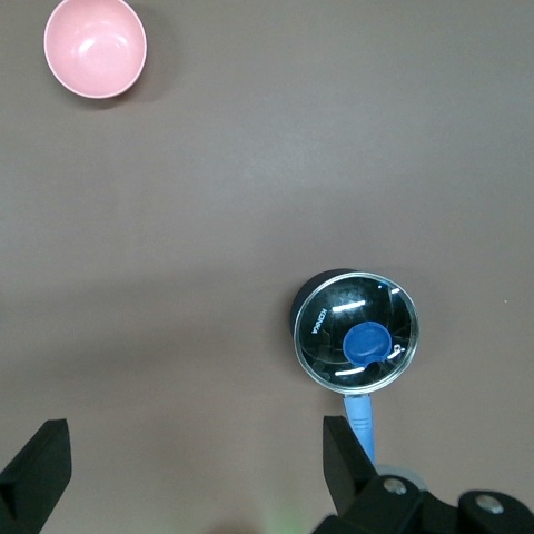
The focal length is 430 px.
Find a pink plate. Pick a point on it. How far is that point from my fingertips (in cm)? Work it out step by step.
Where the fingertips would meet: at (196, 425), depth ≈ 16.4 cm
Pink plate: at (95, 38), depth ≈ 59.6 cm
Ahead = object depth − fingertip depth = 59.6 − 16.4 = 43.2 cm
Right of the fingertips ≈ -17.1 cm
Down from the fingertips ≈ -38.1 cm
Total distance = √(ahead² + right² + down²) = √(43.2² + (-17.1)² + (-38.1)²) = 60.1 cm
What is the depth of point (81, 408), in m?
0.682
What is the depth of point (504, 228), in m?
0.644
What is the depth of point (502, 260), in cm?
65.0
